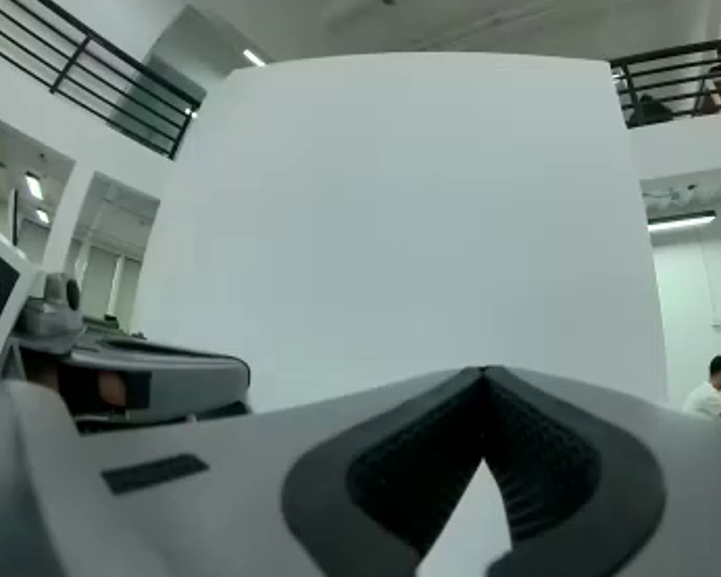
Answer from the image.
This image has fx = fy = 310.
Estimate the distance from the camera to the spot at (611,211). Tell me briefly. The depth is 52.0 cm.
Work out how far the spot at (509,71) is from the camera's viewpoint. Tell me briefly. Roughly 75.0 cm.
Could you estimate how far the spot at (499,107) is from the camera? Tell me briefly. Roughly 75.4 cm from the viewpoint.
